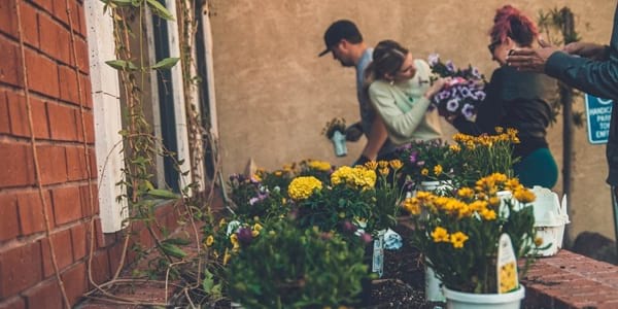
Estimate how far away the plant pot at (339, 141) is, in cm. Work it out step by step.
Edges: (336, 129), (341, 156)
Physical size ≈ 25.1 cm
Size in pixels = √((341 - 336)² + (156 - 129)²) = 27 px
Focal length ≈ 620 px
Distance = focal length × physical size / size in pixels = 620 × 25.1 / 27 = 576.4 cm
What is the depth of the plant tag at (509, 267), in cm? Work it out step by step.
Edges: (504, 232), (508, 292)
Physical size ≈ 15.5 cm
Size in pixels = √((508 - 504)² + (292 - 232)²) = 60 px
Distance = focal length × physical size / size in pixels = 620 × 15.5 / 60 = 160.2 cm
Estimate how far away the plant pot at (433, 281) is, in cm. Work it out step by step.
Edges: (428, 265), (430, 301)
Physical size ≈ 13.1 cm
Size in pixels = √((430 - 428)² + (301 - 265)²) = 36 px
Distance = focal length × physical size / size in pixels = 620 × 13.1 / 36 = 225.6 cm
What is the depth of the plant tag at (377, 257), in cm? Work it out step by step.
Edges: (379, 231), (378, 277)
Physical size ≈ 18.3 cm
Size in pixels = √((379 - 378)² + (277 - 231)²) = 46 px
Distance = focal length × physical size / size in pixels = 620 × 18.3 / 46 = 246.7 cm
